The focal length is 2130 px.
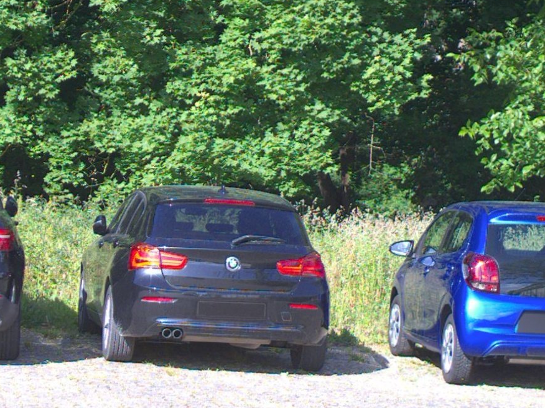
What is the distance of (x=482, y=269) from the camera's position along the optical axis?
16711mm

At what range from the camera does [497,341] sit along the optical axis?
1660cm

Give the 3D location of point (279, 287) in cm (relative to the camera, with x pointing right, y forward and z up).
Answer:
(5, 1632, -64)

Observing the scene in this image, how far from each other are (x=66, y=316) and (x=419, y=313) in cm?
334

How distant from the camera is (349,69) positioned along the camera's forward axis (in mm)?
29013

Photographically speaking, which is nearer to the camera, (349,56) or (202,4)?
(349,56)

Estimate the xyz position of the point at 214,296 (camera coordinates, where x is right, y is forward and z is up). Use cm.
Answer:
(-43, 1613, -70)

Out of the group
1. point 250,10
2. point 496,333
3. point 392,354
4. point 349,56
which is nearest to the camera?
point 496,333

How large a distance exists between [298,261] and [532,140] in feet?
63.0

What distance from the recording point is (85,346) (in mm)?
17716

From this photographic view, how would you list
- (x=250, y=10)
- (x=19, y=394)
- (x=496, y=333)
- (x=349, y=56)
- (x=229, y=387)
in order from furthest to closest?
(x=250, y=10) → (x=349, y=56) → (x=496, y=333) → (x=229, y=387) → (x=19, y=394)

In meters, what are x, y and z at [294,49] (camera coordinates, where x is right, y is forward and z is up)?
(0.30, 28.92, 2.07)

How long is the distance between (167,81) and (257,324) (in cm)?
2040

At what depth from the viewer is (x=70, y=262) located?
2151 cm

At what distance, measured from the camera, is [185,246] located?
16.3 m

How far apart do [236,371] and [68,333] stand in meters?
2.70

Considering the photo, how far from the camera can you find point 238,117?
29.5 m

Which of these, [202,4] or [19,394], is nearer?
[19,394]

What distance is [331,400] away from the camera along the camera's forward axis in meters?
15.0

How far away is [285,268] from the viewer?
16.4 m

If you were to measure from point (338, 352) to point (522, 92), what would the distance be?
63.8 feet

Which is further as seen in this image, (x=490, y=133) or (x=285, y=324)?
(x=490, y=133)

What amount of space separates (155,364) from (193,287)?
72cm
